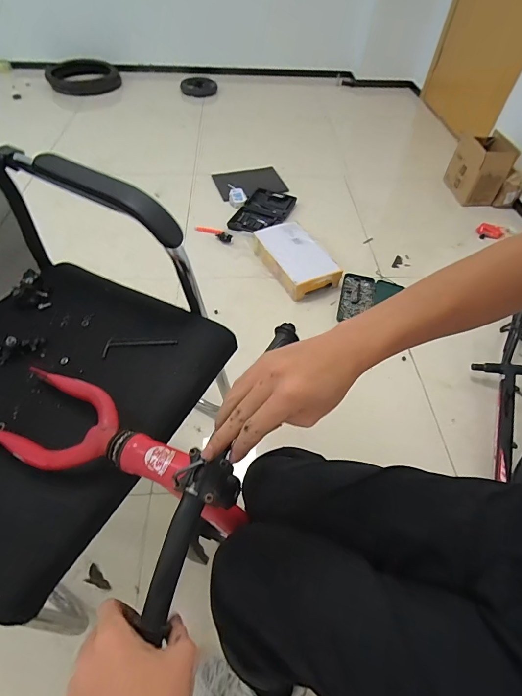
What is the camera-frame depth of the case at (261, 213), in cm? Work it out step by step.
Opposite edges: (227, 227), (296, 199)
Physical size across the view ≈ 34.2 cm
Size in pixels = √((296 − 227)² + (227 − 199)²) = 74 px
Focal length ≈ 360 px
Distance = focal length × physical size ÷ size in pixels = 360 × 34.2 ÷ 74 = 166.4 cm
